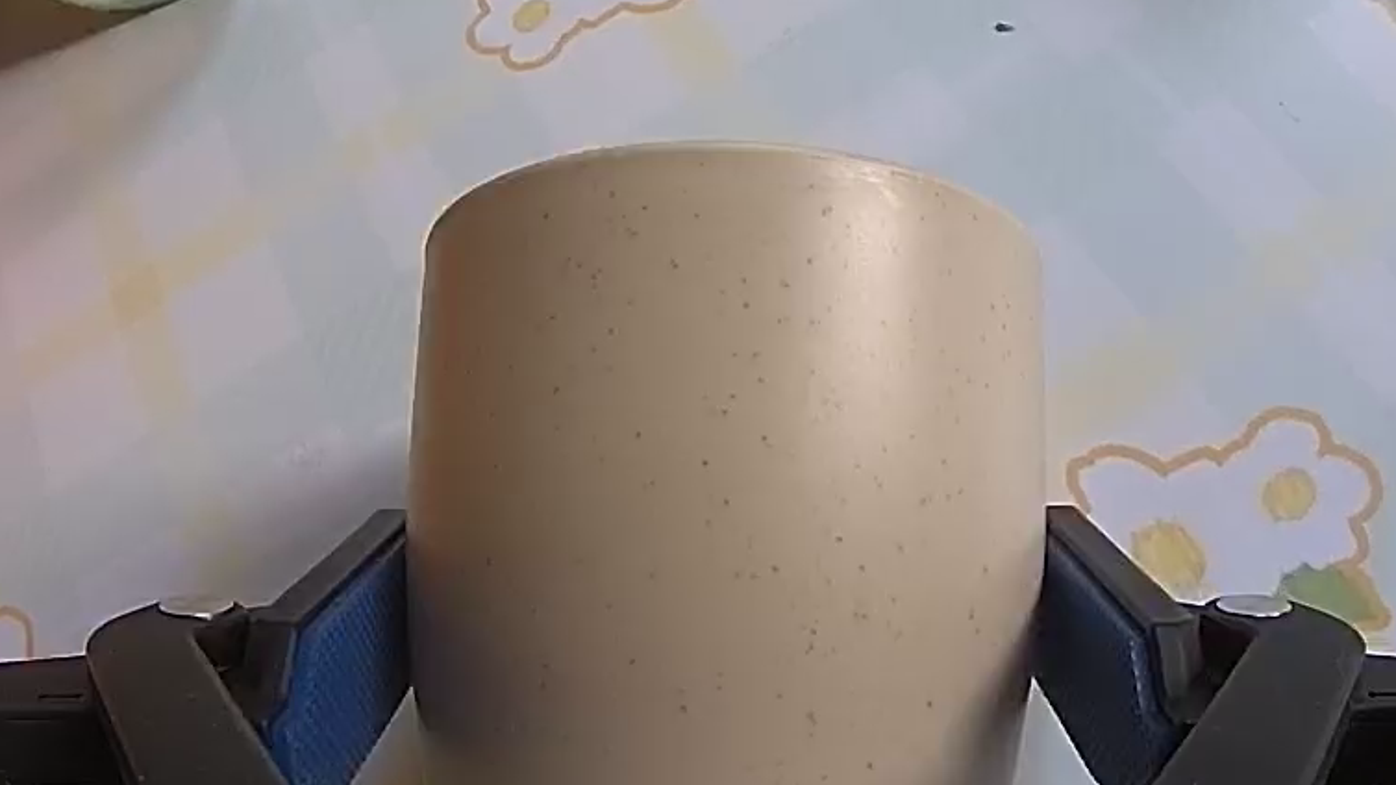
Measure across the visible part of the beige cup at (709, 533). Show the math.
True size ~ 5.4 cm
Opposite edges: (412, 540), (1043, 527)
Size in the image = sqrt((1043 - 412)**2 + (540 - 527)**2) = 631 px
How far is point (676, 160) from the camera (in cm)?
11.2
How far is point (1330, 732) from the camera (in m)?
0.075
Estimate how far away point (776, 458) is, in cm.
10.5
